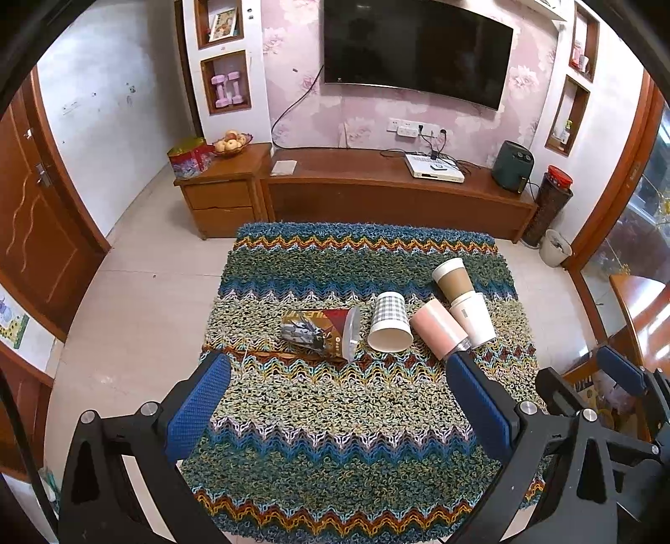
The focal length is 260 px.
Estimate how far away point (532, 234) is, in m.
1.425
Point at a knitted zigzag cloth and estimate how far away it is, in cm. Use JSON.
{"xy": [313, 448], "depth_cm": 31.8}
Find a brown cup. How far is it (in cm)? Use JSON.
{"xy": [452, 278], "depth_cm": 43.7}
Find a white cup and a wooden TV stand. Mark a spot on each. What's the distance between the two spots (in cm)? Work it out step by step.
White cup: at (389, 335), depth ~ 37.4 cm
Wooden TV stand: at (333, 186), depth ~ 129.2 cm
Gap in the image plane ~ 58.2 cm
Depth gap = 129.2 - 37.4 = 91.8 cm
Total distance = sqrt(gap in the image plane**2 + depth gap**2) = sqrt(58.2**2 + 91.8**2) = 108.7 cm
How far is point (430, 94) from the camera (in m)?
1.141
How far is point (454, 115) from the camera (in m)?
1.226
